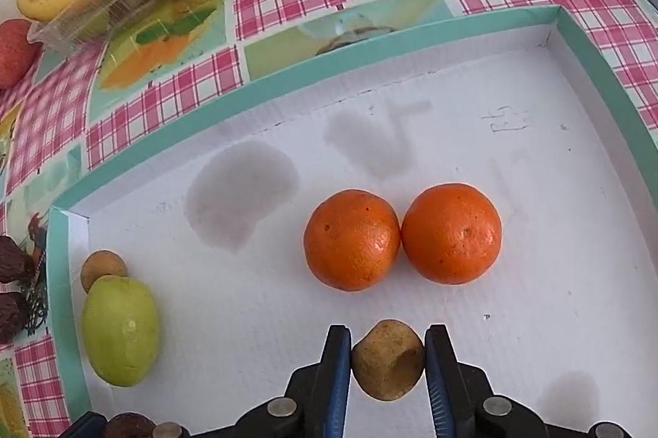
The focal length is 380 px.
need width of the small brown fruit
a: 1.0 inches
b: 1.9 inches
a
Please tell me the depth of the small brown fruit as seen from the camera.
a: 4.3 inches
b: 7.7 inches
a
